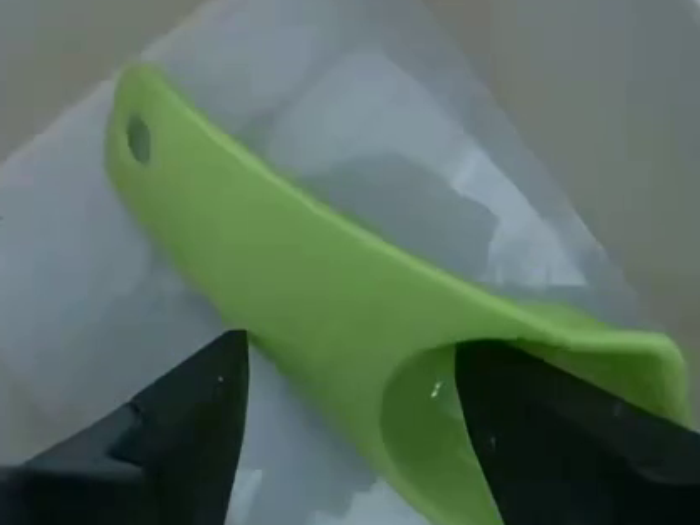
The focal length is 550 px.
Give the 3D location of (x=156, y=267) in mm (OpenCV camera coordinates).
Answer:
(-43, 1, 117)

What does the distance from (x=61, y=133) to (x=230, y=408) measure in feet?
0.241

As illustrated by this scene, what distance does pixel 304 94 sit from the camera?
4.75 inches

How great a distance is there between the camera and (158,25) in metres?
0.117

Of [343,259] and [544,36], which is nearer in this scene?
[343,259]

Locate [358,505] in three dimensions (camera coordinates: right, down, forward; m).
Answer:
(0.002, 0.054, 0.120)

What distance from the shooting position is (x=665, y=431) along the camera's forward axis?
0.070 metres

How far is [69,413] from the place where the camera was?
11.6 cm

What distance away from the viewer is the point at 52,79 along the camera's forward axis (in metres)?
0.110

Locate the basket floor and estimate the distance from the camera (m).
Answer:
(34, 309), 0.115 m

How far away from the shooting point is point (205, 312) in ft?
0.387

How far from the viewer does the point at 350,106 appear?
0.121 metres

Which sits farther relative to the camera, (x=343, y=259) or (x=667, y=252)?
(x=667, y=252)

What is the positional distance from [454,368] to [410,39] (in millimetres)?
72

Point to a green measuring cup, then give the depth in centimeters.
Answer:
(319, 292), 9.9 centimeters

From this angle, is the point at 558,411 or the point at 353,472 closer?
the point at 558,411

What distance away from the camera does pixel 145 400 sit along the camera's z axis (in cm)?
7.2

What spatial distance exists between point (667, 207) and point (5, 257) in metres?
0.145

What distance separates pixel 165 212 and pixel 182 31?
43 mm
